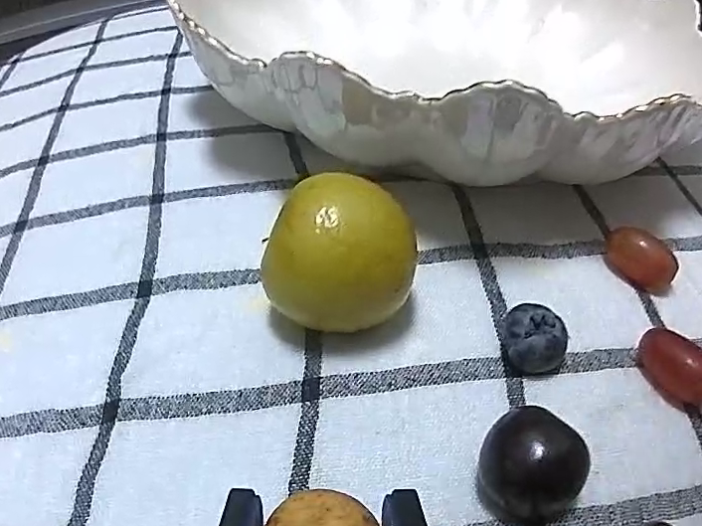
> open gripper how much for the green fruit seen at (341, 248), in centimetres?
4.2 cm
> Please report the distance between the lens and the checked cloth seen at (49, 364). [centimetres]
18.6 cm
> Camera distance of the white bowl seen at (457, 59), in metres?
0.324 m
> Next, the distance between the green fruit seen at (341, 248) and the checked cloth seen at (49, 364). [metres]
0.102 m
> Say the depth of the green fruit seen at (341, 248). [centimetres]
16.4 cm
